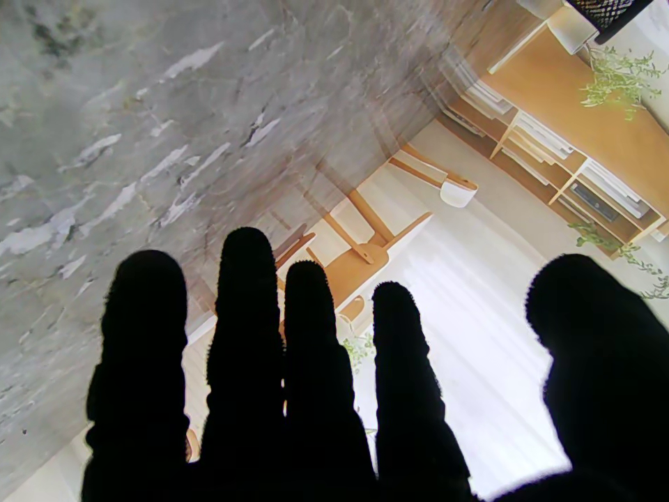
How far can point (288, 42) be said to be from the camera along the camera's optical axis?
17.4cm

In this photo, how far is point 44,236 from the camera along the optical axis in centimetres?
15.7

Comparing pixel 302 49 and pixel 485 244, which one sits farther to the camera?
pixel 485 244

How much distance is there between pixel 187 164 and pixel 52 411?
1.055 feet

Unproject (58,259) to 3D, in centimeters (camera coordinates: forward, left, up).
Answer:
(17.6, 12.7, -0.4)

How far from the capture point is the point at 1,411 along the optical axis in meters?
0.266

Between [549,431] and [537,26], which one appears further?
[537,26]

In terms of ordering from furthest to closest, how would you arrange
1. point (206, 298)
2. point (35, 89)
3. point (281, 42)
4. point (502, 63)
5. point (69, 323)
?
point (502, 63), point (206, 298), point (69, 323), point (281, 42), point (35, 89)

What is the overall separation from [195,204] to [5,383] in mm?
165

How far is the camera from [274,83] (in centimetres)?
19.2

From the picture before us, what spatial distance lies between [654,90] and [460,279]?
485 mm

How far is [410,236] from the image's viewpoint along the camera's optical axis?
1.860 feet

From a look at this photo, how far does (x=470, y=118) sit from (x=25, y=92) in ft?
2.050

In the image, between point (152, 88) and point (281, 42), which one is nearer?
point (152, 88)

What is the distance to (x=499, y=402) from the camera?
0.488 metres

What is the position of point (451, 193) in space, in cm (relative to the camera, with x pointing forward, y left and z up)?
(58.5, -18.1, 8.8)

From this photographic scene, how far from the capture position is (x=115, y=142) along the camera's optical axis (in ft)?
0.471

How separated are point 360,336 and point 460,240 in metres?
0.202

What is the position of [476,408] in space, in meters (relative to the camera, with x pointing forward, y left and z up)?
(0.489, -0.185, -0.204)

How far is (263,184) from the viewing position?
29.3 centimetres

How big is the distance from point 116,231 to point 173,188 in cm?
3.6

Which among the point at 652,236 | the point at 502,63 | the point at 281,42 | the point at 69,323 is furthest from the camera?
the point at 502,63

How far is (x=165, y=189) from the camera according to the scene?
19.7 cm
